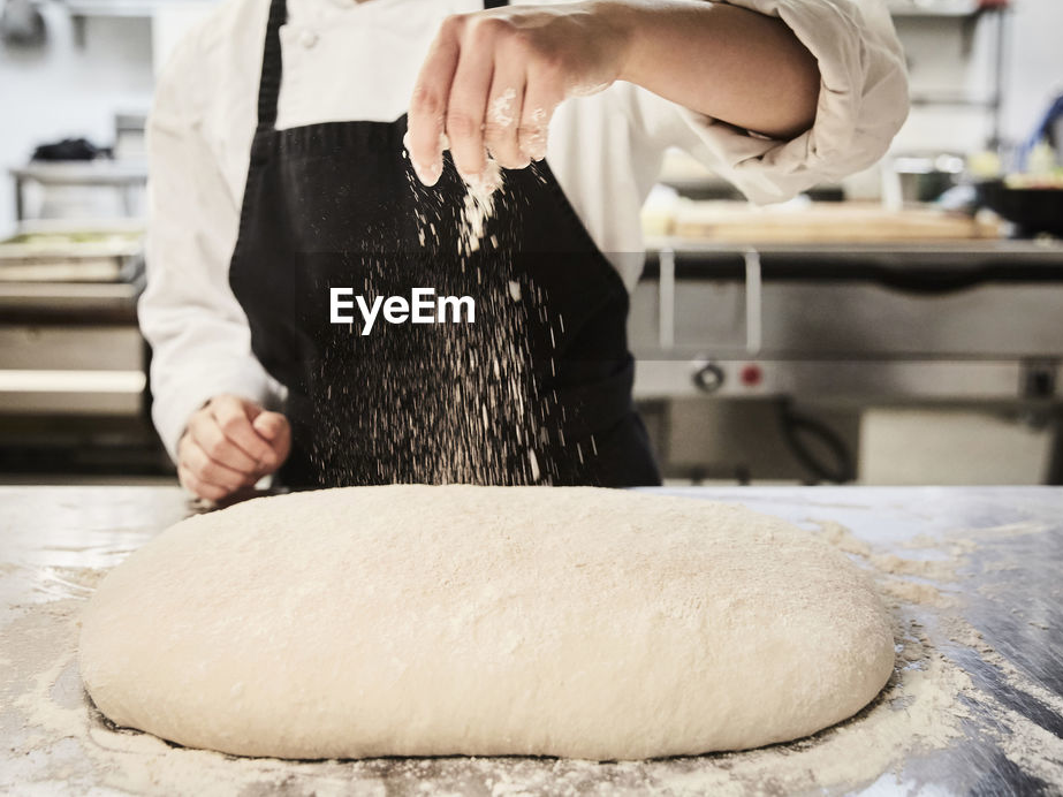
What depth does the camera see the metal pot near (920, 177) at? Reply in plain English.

Maybe 2357 millimeters.

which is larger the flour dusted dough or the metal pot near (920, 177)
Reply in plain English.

The flour dusted dough, in real size.

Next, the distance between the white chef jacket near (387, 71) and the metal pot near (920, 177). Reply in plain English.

About 1442 millimeters.

